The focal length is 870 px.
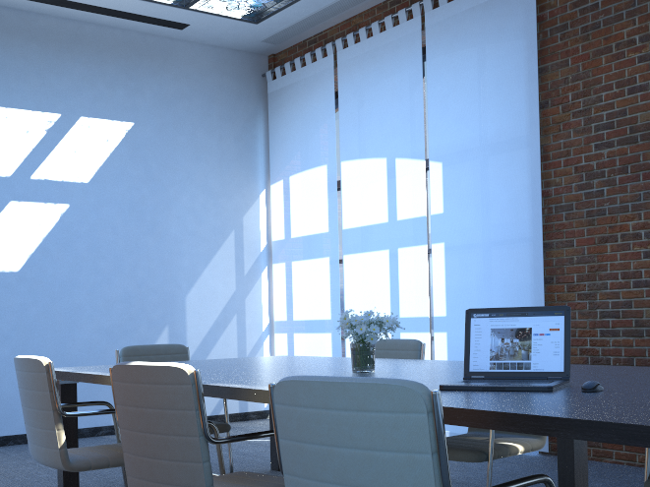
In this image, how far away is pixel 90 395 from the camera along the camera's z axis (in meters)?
8.31

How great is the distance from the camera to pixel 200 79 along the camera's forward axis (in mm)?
9332

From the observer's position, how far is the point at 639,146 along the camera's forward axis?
5948 millimetres

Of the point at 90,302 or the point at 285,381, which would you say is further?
the point at 90,302

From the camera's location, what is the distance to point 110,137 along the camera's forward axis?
8690mm

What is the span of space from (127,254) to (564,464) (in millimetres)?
5641

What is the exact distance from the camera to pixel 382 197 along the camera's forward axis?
804 cm

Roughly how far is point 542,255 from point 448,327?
1.15 metres

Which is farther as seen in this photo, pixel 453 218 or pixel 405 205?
pixel 405 205

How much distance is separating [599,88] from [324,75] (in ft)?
10.8

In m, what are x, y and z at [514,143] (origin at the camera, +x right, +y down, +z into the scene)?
(1.46, -0.77, 6.76)

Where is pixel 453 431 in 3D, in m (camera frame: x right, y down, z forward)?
(1.08, 1.57, 7.17)

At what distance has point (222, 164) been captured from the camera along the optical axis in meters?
9.40

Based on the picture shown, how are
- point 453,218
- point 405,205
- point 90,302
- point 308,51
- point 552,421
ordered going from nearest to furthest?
point 552,421, point 453,218, point 405,205, point 90,302, point 308,51

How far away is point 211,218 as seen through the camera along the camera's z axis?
30.4ft

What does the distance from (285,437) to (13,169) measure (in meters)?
6.56

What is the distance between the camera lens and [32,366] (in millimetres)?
4297

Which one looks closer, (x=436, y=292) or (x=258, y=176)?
(x=436, y=292)

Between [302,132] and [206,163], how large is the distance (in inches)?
42.3

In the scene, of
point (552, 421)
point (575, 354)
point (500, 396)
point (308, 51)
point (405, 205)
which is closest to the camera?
point (552, 421)

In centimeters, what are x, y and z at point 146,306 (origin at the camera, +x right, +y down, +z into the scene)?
(-179, 63, 873)

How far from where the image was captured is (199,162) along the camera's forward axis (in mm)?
9236

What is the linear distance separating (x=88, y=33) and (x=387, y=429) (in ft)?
24.6
